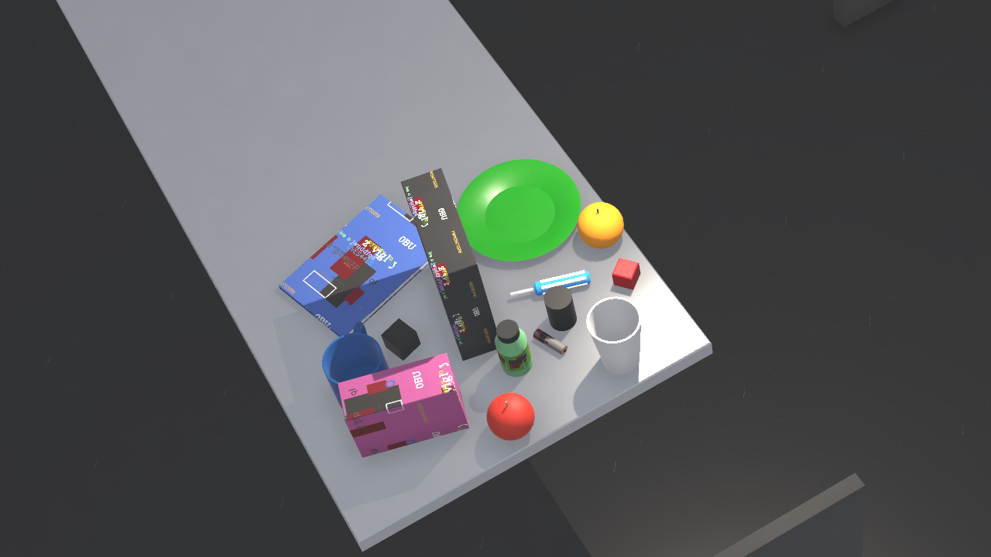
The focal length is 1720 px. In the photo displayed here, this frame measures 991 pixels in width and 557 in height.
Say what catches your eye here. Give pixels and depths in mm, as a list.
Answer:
- book (359, 268): 2488 mm
- bottle (512, 349): 2301 mm

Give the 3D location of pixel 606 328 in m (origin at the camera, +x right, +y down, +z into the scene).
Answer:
(0.150, 0.067, 2.324)

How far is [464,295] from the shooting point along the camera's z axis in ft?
7.422

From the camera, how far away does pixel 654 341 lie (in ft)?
7.715

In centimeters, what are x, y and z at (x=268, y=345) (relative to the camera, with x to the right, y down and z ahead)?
(-32.3, 9.5, 245.0)

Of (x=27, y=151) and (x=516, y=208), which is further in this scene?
(x=27, y=151)

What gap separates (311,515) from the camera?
10.847ft

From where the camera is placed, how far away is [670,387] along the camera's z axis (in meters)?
3.336

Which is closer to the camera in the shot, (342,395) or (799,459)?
(342,395)

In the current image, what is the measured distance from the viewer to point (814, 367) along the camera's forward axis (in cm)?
330.9

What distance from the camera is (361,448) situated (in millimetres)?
2302

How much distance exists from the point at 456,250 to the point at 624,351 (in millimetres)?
260

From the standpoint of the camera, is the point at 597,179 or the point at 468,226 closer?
the point at 468,226

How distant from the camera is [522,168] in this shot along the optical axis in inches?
99.89

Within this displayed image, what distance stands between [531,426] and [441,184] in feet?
1.125

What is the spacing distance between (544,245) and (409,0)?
1.833 ft

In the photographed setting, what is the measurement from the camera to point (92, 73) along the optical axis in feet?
13.292

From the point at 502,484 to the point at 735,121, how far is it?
37.97 inches
